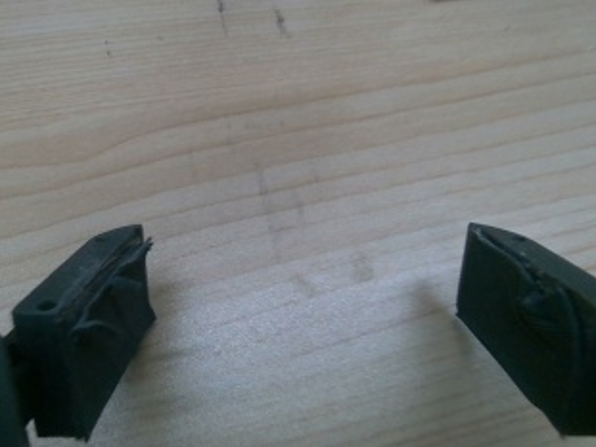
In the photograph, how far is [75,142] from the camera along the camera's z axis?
12.2 centimetres

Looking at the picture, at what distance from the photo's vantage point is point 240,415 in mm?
93

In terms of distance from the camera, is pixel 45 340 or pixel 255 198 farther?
pixel 255 198

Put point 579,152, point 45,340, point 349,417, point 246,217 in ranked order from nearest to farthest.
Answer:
point 45,340 → point 349,417 → point 246,217 → point 579,152

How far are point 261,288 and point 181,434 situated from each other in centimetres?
3.8

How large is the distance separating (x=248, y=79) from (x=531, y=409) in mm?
124

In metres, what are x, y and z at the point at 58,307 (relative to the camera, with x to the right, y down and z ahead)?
(-0.036, 0.013, 0.059)

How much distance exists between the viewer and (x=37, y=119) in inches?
4.91

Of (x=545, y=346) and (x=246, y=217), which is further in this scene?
(x=246, y=217)

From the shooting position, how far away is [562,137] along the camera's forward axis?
14.3cm

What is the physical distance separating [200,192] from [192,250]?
1.8cm

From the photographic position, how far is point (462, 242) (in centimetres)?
12.0

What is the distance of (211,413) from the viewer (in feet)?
0.304

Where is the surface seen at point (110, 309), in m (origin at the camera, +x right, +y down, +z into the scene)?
(-0.033, 0.015, 0.071)

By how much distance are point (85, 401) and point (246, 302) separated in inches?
1.88

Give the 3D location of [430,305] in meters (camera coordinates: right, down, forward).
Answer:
(0.034, 0.021, 0.111)

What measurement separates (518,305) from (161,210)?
8.8 cm

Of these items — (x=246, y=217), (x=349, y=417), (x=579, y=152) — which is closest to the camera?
(x=349, y=417)

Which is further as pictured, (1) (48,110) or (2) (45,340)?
(1) (48,110)

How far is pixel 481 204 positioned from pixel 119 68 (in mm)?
125

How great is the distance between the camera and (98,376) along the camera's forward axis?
67mm

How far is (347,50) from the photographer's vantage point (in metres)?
0.152

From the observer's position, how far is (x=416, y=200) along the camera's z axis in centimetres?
12.5
